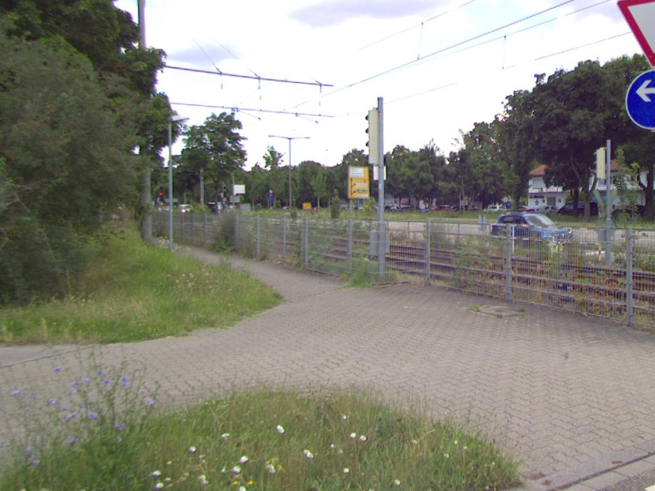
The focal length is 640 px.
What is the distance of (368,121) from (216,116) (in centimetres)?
6819

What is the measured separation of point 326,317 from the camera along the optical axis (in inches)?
356

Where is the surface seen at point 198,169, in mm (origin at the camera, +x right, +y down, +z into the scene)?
(-14906, -8784, 78372)

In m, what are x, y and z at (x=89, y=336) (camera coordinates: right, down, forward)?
(-2.64, 0.98, 7.75)

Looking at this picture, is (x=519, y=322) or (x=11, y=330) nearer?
(x=11, y=330)

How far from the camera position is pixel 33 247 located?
30.4 ft

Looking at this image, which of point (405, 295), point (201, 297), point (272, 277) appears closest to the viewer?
point (201, 297)

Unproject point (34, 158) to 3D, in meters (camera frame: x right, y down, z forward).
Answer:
(-3.83, -1.13, 9.14)

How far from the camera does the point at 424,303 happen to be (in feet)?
33.3

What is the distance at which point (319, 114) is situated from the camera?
31316 millimetres

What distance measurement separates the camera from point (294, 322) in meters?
8.63

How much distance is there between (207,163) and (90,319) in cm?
6937

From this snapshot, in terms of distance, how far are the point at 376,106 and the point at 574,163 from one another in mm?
44632

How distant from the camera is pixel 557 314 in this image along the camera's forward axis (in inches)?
347

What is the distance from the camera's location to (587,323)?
8070mm

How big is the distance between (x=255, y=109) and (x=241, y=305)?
71.2 feet

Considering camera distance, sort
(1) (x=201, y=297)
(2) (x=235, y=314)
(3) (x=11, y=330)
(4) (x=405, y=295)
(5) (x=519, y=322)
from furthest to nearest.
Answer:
1. (4) (x=405, y=295)
2. (1) (x=201, y=297)
3. (2) (x=235, y=314)
4. (5) (x=519, y=322)
5. (3) (x=11, y=330)

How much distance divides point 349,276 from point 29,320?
6915 mm

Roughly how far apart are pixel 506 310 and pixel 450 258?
2777 mm

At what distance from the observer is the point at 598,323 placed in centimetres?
806

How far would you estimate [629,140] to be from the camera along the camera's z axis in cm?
4899

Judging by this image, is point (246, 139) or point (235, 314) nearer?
point (235, 314)

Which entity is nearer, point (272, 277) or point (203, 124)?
point (272, 277)
